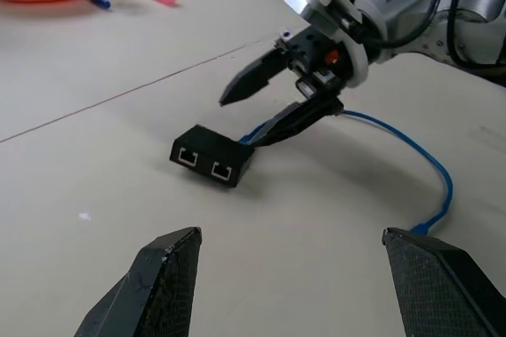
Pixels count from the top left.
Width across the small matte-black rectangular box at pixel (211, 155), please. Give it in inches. Maybe 2.3 in.
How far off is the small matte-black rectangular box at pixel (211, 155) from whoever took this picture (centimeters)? 27.3 cm or so.
